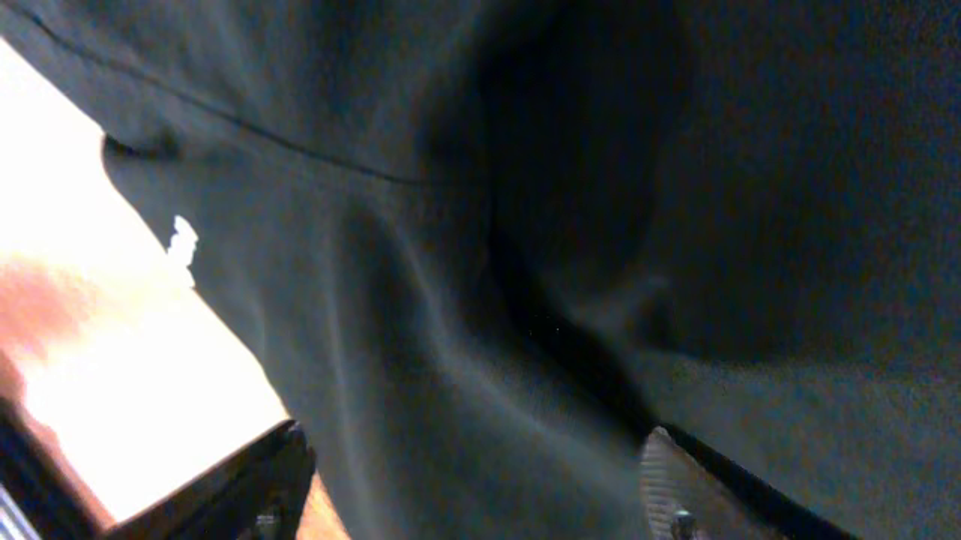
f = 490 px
Which way should I jog the tool to line it up with the dark fabric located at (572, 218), left or right?

right

How far above or below the gripper's pointing line is the dark fabric in the wrist camera image?

34 mm up

remaining gripper advance to the dark fabric?

37 mm

